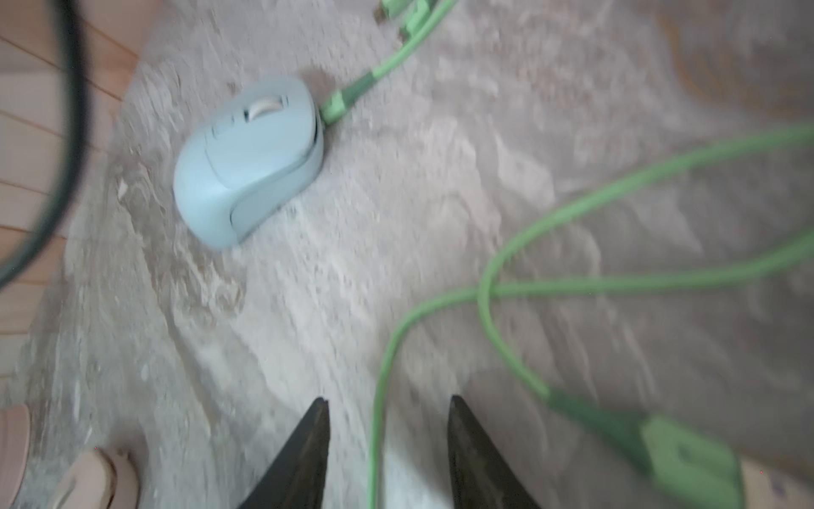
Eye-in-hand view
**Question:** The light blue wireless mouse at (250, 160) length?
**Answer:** 9.2 centimetres

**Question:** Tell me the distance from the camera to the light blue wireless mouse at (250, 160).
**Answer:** 13.1 centimetres

